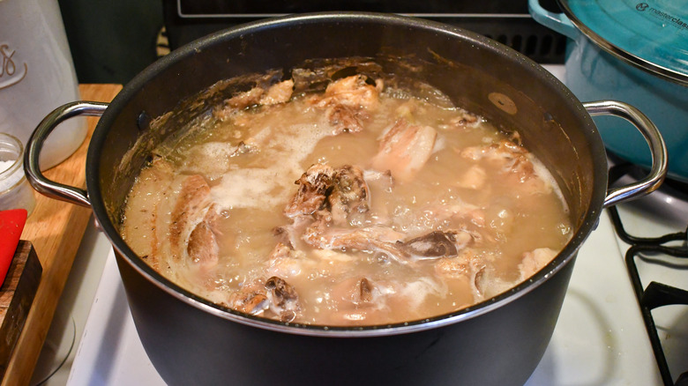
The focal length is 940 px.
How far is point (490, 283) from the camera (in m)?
0.592
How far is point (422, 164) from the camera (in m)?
0.681
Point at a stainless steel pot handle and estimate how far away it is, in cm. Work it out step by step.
Pixel: (651, 142)
Edge pixels: (622, 102), (646, 193)
Apparent size = sqrt((646 - 622)**2 + (193 - 102)**2) = 94 px
Physical size ~ 5.5 cm
Distance = focal length * physical size / apparent size = 940 * 5.5 / 94 = 55.0 cm
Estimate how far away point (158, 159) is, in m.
0.680
